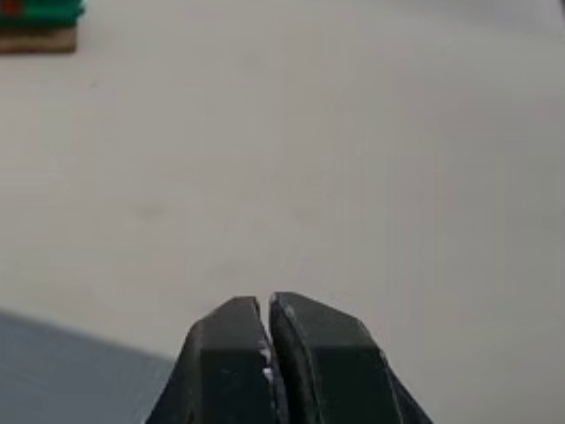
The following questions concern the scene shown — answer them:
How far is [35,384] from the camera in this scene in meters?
0.12

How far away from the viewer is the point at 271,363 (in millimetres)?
75

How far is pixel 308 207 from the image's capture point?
235 millimetres

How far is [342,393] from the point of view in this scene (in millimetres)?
72

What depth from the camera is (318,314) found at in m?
0.09

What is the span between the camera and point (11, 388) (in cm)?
12.4

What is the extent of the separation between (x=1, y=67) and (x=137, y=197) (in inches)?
2.44

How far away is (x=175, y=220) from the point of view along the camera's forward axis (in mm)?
220

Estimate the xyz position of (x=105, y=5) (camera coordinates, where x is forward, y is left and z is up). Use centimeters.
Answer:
(27.0, 5.7, 6.7)

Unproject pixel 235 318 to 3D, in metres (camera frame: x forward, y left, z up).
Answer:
(0.084, 0.005, -0.011)

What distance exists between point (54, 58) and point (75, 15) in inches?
0.57

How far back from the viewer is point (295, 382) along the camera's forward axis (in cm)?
7.5

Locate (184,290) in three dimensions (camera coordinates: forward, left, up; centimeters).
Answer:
(20.6, 2.4, -2.0)

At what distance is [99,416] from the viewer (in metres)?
0.12
